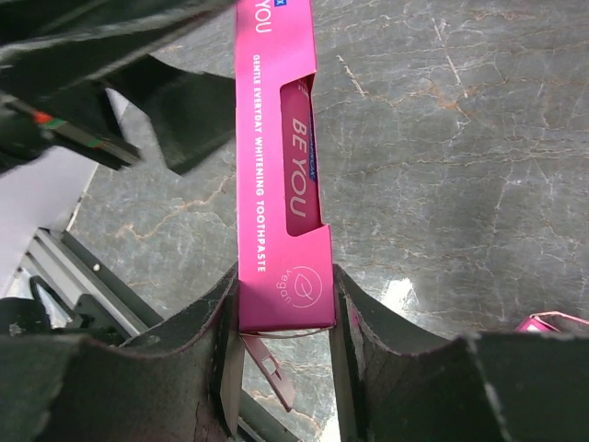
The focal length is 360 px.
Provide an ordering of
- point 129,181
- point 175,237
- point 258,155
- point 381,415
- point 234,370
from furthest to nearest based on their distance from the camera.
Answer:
point 129,181
point 175,237
point 258,155
point 234,370
point 381,415

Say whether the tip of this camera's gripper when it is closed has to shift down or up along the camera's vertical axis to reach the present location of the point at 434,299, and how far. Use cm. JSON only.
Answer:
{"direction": "down", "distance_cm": 3.6}

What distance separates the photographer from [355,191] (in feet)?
1.038

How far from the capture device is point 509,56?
279 millimetres

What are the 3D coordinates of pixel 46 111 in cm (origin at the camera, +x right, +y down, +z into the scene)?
(-9.5, -4.2, 13.7)

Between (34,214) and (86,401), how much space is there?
2.245ft

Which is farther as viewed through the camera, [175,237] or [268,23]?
[175,237]

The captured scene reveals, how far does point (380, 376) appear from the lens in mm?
61

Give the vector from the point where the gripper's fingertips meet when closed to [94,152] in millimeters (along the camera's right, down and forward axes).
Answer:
(-95, -54, 25)

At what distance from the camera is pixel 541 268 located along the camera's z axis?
23.2 cm

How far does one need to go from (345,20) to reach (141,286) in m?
0.378

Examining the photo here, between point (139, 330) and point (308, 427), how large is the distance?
0.739 feet

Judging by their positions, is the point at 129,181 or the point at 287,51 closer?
the point at 287,51

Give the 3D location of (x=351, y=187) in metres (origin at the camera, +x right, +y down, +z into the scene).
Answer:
(0.052, -0.031, 0.320)

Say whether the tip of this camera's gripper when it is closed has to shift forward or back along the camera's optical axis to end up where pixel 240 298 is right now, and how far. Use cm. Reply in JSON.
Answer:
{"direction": "back", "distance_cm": 3.4}

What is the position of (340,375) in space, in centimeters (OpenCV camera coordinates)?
(1.4, 4.6, 10.8)

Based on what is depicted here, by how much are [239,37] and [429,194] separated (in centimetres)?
19.7

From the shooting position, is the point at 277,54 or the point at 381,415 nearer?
the point at 381,415

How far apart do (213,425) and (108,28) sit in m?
0.125

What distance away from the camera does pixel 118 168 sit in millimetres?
193

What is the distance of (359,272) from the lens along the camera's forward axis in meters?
0.295

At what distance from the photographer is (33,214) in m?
0.586

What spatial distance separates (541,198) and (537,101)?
74mm

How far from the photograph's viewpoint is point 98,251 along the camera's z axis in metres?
0.496

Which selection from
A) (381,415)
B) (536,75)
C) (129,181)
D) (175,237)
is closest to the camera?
(381,415)

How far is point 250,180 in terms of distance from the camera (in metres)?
0.126

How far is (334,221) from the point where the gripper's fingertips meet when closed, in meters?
0.176
